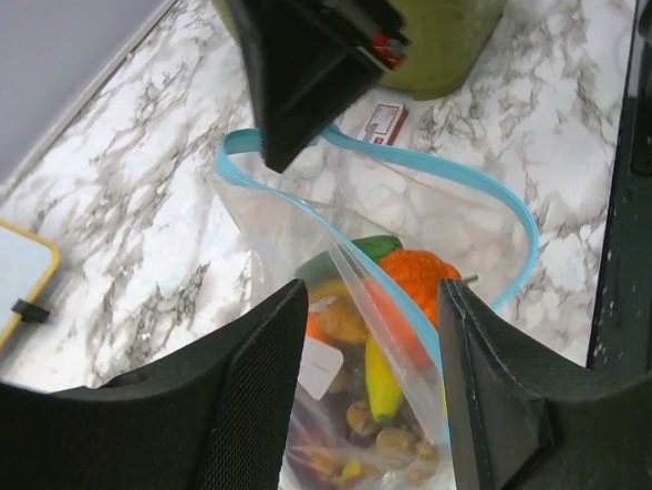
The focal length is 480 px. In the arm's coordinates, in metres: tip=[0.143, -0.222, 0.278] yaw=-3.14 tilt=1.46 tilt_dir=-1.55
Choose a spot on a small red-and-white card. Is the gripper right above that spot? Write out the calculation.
Small red-and-white card: at (384, 122)
Going straight down, the gripper lands at: (448, 439)
Offset right in the picture ≈ -0.047 m
Offset up in the picture ≈ 0.329 m
Picture right, in the arm's axes = (cos(yaw), sin(yaw)) = (cos(-3.14), sin(-3.14)) = (-1.000, -0.002)
Picture up, in the arm's axes = (-sin(yaw), cos(yaw)) = (0.002, -1.000)
Move = offset right × picture right + offset up × picture up = -0.047 × (-1.000, -0.002) + 0.329 × (0.002, -1.000) = (0.048, -0.329) m
New position = tip + move = (0.143, -0.222) + (0.048, -0.329) = (0.191, -0.551) m
Length of the move = √(0.048² + (-0.329)²) = 0.332 m
Lined up (within 0.02 m)? 0.332 ≥ 0.02, so no
